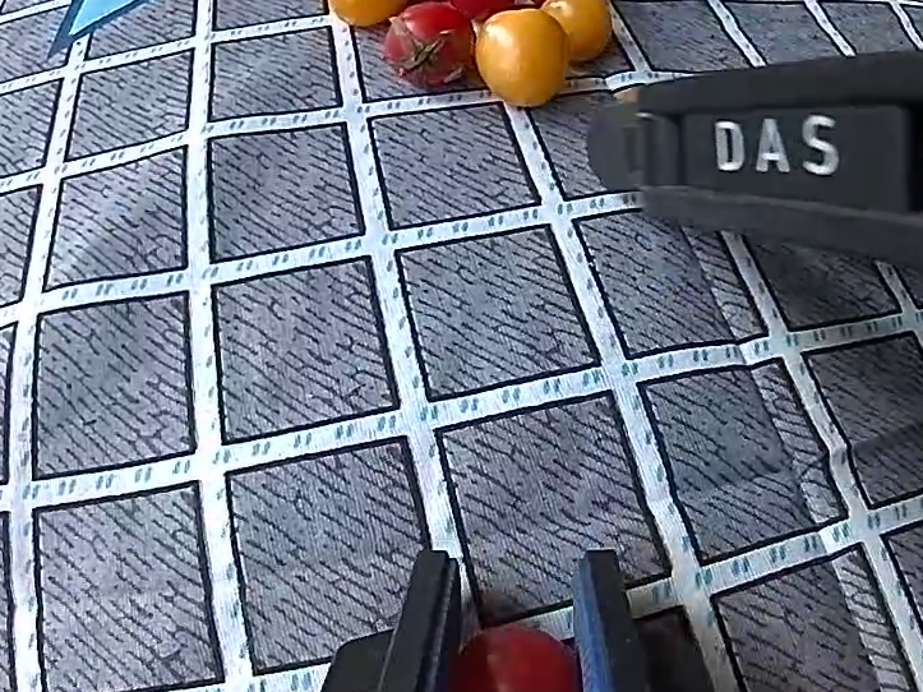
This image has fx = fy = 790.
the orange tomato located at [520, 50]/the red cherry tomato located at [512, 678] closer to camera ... The red cherry tomato
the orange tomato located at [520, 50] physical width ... 2 cm
